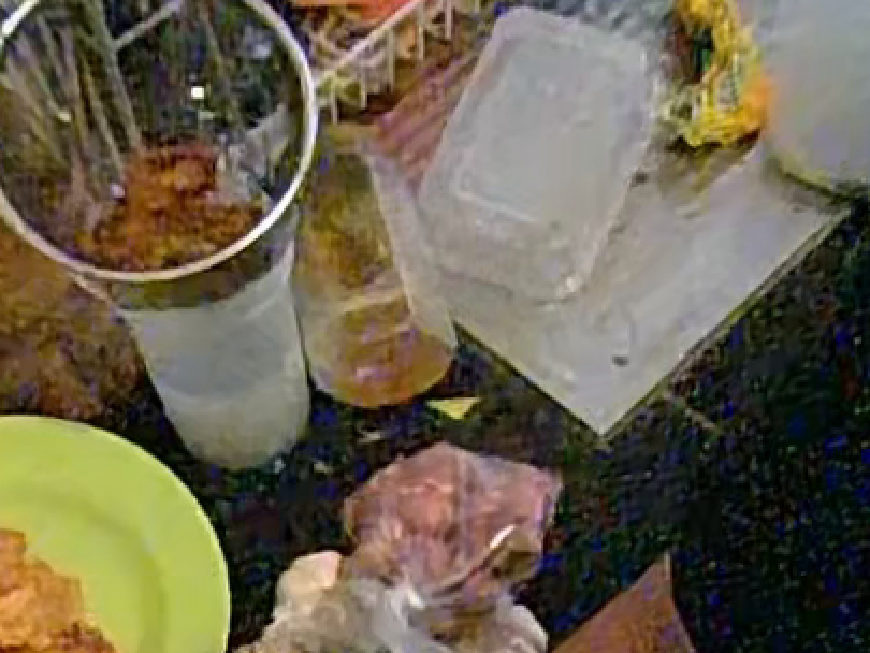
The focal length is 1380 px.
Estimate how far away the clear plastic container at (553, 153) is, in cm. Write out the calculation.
Edge pixels: (593, 24), (479, 284)
True span: about 17.5 cm
Apparent span = sqrt((593 - 479)^2 + (284 - 24)^2) = 284 px
Depth = focal length * true span / apparent span = 1380 * 17.5 / 284 = 85.0 cm
